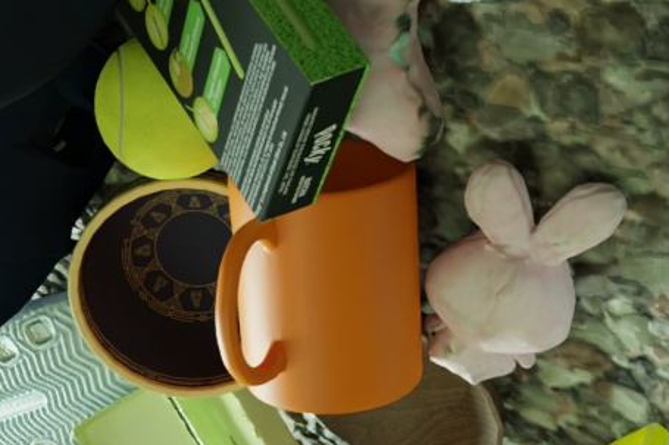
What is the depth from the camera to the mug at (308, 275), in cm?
56.1
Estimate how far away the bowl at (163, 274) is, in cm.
65.4
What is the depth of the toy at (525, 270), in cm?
56.0
